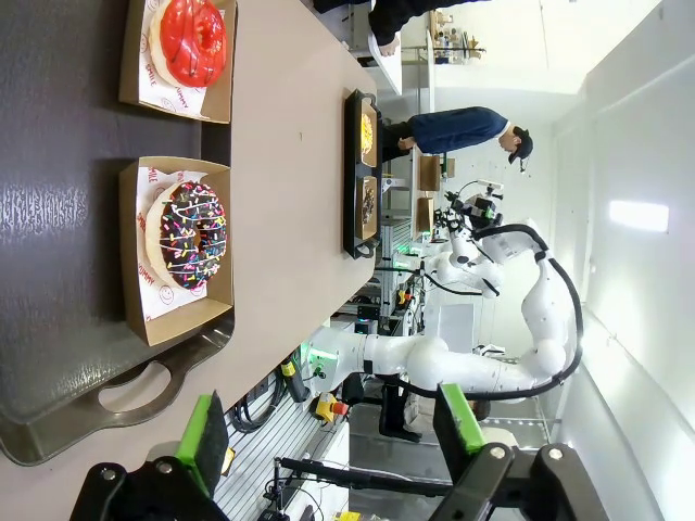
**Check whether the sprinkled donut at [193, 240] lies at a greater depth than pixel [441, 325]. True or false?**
False.

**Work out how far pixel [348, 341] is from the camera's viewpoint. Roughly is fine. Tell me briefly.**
The range from the camera to pixel [348, 341] is 109 centimetres.

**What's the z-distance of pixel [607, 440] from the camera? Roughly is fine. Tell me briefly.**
Looking through the camera, pixel [607, 440] is about 265 centimetres away.

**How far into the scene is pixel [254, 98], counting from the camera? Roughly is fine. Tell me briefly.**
The depth of pixel [254, 98] is 46 centimetres.

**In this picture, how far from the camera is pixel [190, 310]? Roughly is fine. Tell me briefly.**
Along the camera's viewing axis, pixel [190, 310] is 35 centimetres out.

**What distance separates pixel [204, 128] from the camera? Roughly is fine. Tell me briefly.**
Pixel [204, 128] lies at roughly 37 centimetres from the camera.

